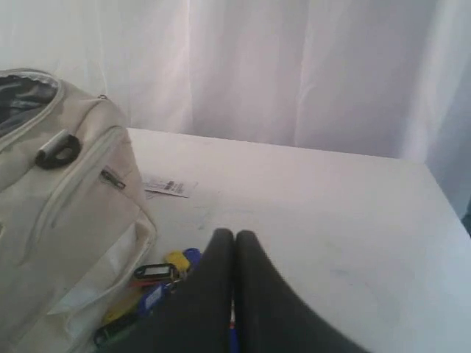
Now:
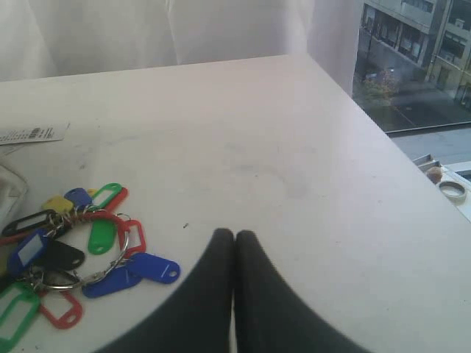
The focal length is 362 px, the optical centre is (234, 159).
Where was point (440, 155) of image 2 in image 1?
out of view
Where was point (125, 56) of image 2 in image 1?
[252, 130]
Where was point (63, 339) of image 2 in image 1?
out of view
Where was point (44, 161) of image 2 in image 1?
[172, 214]
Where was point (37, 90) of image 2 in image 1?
[176, 145]
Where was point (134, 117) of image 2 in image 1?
[249, 191]
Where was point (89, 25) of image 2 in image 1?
[230, 100]
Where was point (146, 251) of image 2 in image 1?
hidden
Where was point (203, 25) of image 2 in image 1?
[327, 117]
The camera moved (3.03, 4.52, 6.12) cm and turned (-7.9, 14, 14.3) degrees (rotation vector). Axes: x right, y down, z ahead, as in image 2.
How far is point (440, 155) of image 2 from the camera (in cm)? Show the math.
Match in image 1: out of view, so can't triangulate
Depth by eye ≈ 142.1 cm
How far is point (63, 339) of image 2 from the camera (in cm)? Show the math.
Match in image 1: out of view, so can't triangulate
Depth by eye ≈ 26.8 cm
